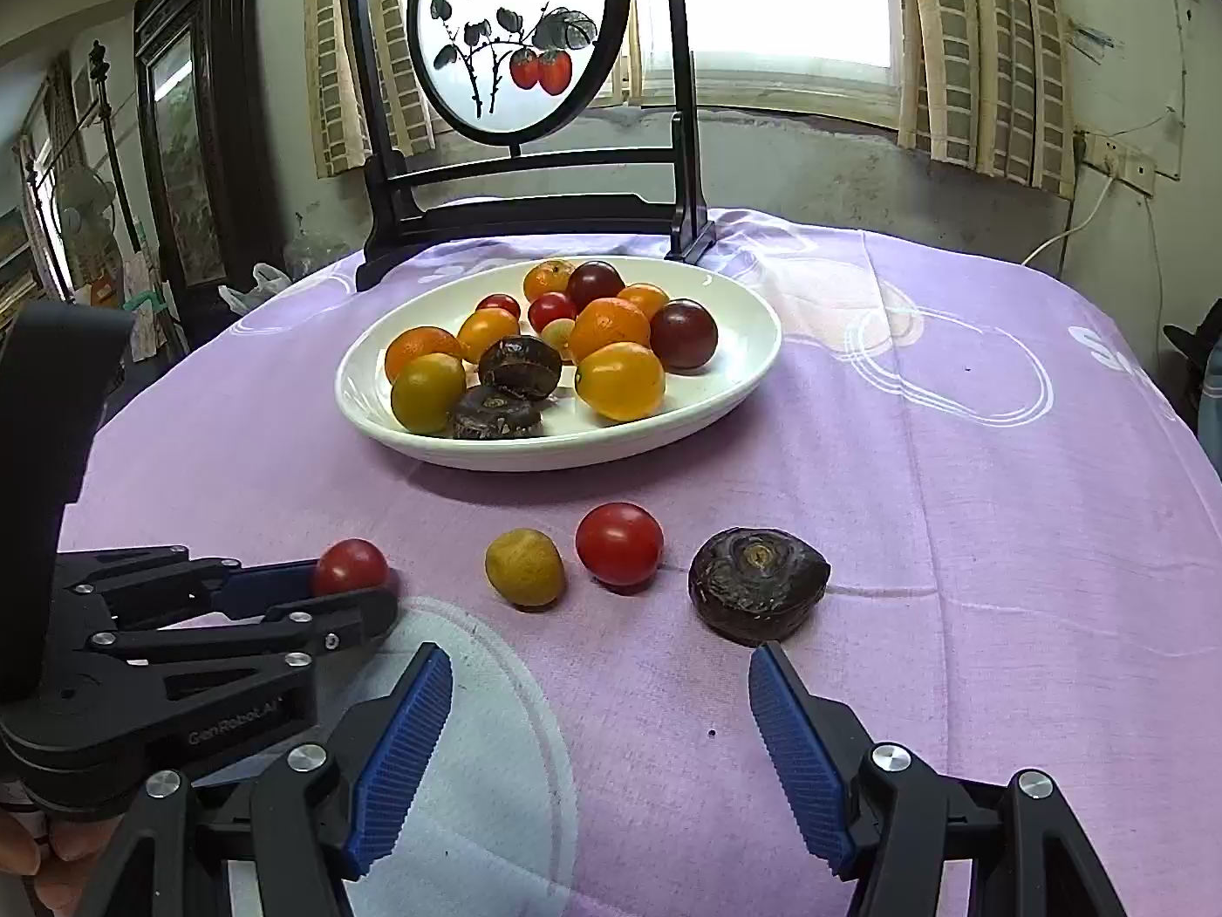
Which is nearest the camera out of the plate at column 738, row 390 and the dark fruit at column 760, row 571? the dark fruit
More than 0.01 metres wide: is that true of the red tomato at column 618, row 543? yes
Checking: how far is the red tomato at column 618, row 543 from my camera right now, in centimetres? 18.4 centimetres
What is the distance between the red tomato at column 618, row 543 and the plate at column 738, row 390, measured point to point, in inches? 3.5 inches
